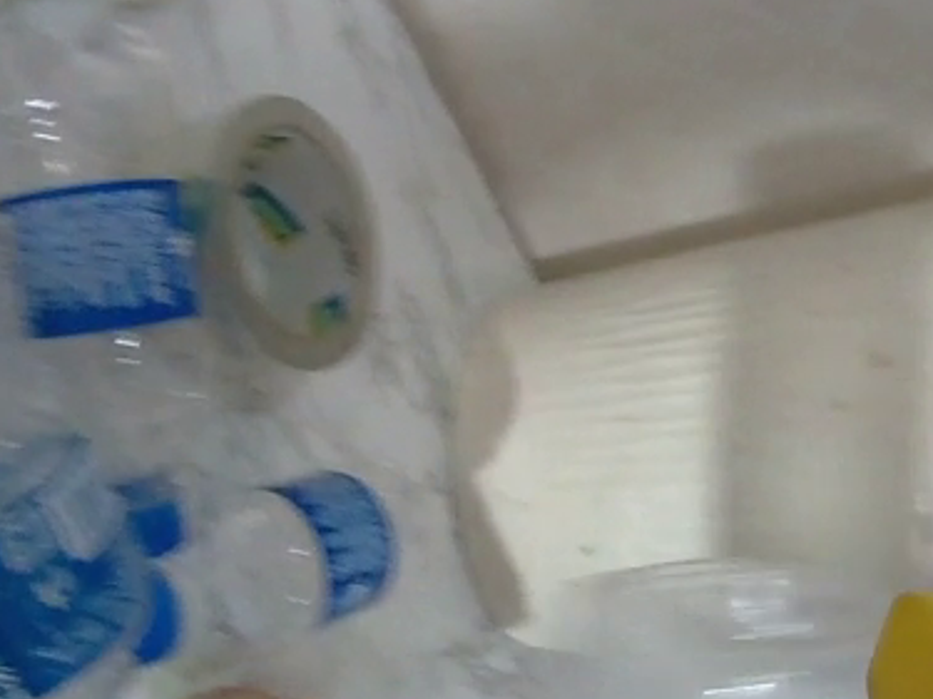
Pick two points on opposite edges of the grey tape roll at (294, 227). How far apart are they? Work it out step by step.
Actual span ~ 9.9 cm
Opposite edges: (293, 100), (293, 366)
Apparent span = 366 - 100 = 266 px
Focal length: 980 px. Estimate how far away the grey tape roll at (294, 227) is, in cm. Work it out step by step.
Depth = focal length * actual span / apparent span = 980 * 9.9 / 266 = 36.5 cm
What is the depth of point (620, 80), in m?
0.54
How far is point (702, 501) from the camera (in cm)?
44.7
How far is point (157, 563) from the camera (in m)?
0.30
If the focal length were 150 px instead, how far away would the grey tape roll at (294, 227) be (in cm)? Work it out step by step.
Depth = focal length * actual span / apparent span = 150 * 9.9 / 266 = 5.6 cm
